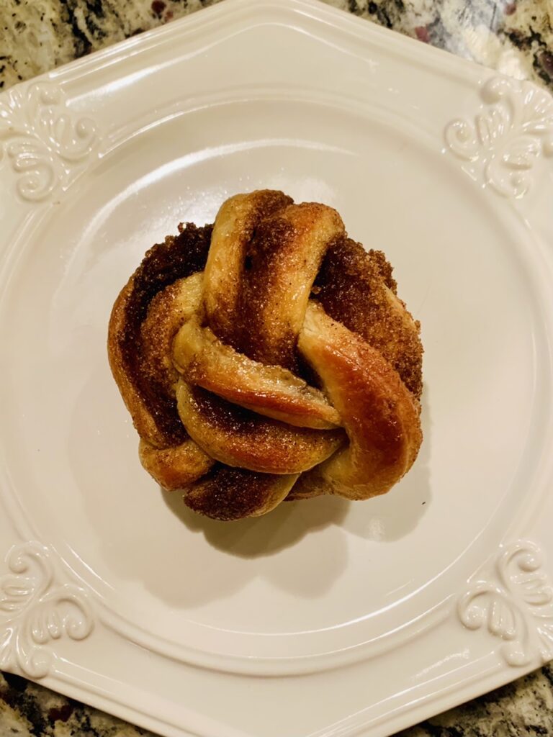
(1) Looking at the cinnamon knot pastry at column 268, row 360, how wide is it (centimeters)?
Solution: Something like 10.0 cm.
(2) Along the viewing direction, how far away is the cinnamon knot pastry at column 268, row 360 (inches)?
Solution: About 11.3 in.
